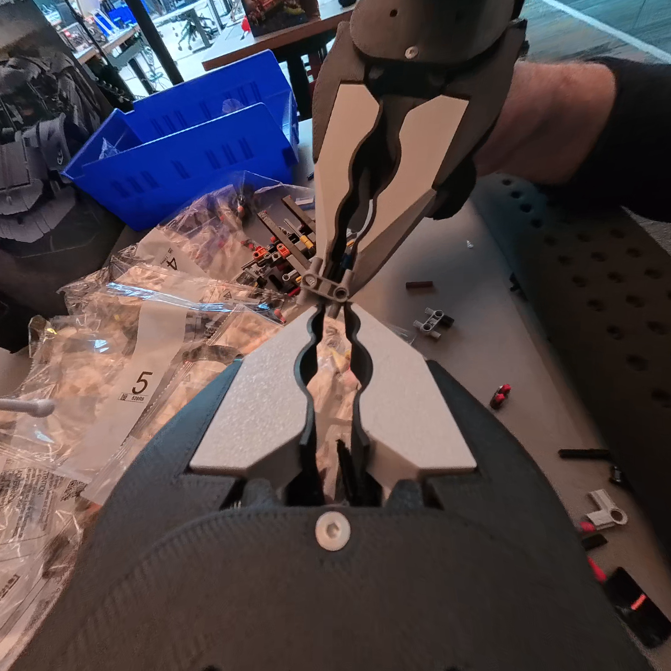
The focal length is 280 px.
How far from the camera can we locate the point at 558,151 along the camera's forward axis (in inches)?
8.22

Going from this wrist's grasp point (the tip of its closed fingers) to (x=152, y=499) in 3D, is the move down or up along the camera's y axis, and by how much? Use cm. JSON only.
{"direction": "down", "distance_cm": 4.9}

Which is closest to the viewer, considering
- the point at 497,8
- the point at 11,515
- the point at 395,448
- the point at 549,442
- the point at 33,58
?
the point at 395,448

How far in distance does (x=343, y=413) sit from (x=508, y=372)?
12.2 cm

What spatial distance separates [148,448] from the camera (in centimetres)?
6.7

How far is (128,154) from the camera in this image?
34.3cm

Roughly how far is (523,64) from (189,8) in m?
6.17

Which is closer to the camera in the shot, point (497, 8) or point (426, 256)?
point (497, 8)

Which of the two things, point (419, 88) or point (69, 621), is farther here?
point (419, 88)

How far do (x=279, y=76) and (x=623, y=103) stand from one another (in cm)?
46.4

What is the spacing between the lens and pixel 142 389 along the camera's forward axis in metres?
0.23

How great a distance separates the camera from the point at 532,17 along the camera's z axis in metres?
2.23

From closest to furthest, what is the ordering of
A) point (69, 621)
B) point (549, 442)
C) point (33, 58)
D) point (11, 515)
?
point (69, 621)
point (549, 442)
point (11, 515)
point (33, 58)

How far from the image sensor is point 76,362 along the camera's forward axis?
270mm

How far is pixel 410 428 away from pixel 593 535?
16.1 cm

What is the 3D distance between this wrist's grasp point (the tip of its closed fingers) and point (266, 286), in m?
0.17

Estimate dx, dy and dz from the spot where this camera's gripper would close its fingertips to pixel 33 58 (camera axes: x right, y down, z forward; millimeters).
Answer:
(-394, -346, 216)

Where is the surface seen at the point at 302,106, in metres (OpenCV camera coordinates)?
(-0.165, -1.156, 1.421)

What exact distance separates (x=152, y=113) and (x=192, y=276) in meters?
0.40

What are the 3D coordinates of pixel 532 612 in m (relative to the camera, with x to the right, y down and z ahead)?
(0.028, 0.040, 0.041)

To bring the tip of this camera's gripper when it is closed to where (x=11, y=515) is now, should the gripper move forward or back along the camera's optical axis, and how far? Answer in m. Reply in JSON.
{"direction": "forward", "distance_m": 0.049}

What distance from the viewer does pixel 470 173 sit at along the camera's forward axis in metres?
0.15

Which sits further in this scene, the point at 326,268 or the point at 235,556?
the point at 326,268

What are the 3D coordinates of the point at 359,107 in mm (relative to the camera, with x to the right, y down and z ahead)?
(12, -112, 139)

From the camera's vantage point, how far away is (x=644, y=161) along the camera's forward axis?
7.89 inches

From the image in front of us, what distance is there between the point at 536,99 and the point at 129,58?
3.71m

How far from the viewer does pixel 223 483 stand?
0.197ft
